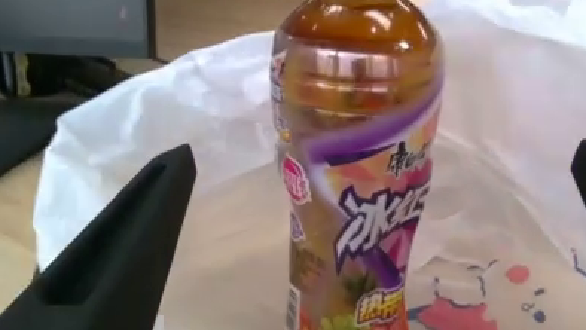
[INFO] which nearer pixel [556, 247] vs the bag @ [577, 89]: bag @ [577, 89]
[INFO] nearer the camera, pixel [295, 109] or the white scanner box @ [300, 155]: No white scanner box in view
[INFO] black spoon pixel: Black spoon not visible
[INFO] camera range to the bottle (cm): 17.2
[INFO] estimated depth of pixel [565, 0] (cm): 20.2
